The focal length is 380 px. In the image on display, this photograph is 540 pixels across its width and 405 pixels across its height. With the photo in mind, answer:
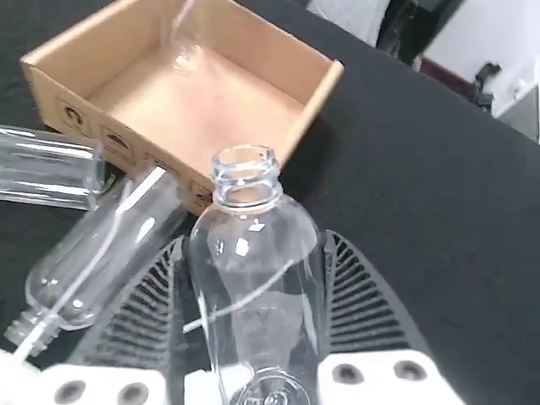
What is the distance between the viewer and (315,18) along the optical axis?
1.406 ft

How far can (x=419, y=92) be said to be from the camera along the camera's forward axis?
0.41 metres

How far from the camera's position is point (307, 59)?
1.056 ft

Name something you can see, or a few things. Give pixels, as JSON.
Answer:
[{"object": "open-necked clear bottle", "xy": [254, 278]}]

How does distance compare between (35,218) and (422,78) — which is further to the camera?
(422,78)

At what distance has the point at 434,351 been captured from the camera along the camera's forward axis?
10.01 inches

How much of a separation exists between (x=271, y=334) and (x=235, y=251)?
0.03m

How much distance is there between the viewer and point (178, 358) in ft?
0.30

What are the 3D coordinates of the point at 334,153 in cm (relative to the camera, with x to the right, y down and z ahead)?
(5.9, -3.7, 32.4)

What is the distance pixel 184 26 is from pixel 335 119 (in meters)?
0.15

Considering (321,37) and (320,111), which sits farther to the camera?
(321,37)

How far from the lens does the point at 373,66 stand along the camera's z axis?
41.2cm

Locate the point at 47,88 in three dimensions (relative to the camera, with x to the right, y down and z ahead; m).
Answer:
(-0.128, -0.064, 0.227)

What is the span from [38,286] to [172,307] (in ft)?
0.40

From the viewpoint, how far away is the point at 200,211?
242 millimetres

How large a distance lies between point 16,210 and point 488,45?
6.139 ft

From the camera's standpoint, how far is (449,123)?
395mm

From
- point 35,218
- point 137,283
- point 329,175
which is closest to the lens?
point 137,283
